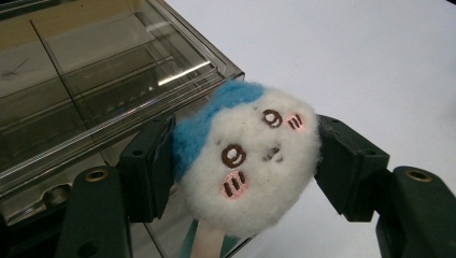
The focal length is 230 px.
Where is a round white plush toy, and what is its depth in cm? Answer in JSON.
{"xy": [245, 144], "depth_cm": 7.0}
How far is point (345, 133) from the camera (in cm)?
8.1
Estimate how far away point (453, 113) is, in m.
0.261
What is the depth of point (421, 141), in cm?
23.7
